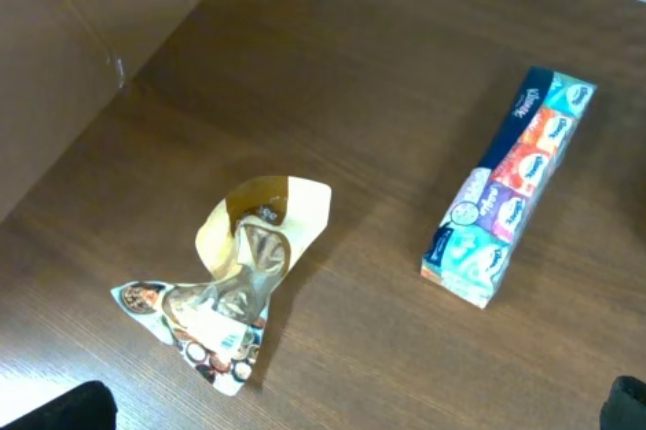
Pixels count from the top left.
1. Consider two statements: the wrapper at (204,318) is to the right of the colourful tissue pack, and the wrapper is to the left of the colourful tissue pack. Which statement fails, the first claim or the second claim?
The first claim.
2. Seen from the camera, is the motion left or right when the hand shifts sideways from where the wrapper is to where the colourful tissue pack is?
Right.
